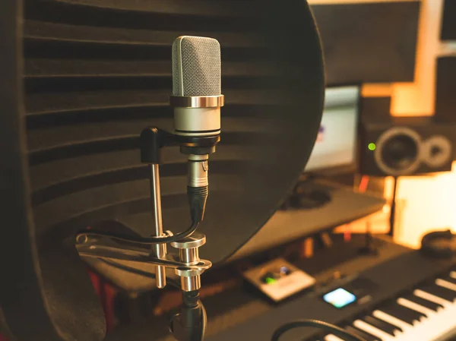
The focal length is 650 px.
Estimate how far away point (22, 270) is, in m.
0.462
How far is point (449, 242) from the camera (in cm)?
97.6
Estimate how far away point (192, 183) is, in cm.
56.9
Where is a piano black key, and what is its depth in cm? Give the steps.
Location: (402, 313)
Opposite edges: (381, 307), (424, 316)
Apparent span = √((424 − 381)² + (316 − 307)²) = 44 px
Physical span ≈ 5.7 cm
Distance = focal length × physical span ÷ apparent span = 650 × 5.7 ÷ 44 = 84.2 cm
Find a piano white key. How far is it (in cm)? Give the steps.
Location: (415, 307)
Opposite edges: (397, 299), (433, 313)
Apparent span = √((433 − 397)² + (313 − 299)²) = 39 px
Physical span ≈ 5.1 cm
Distance = focal length × physical span ÷ apparent span = 650 × 5.1 ÷ 39 = 85.0 cm
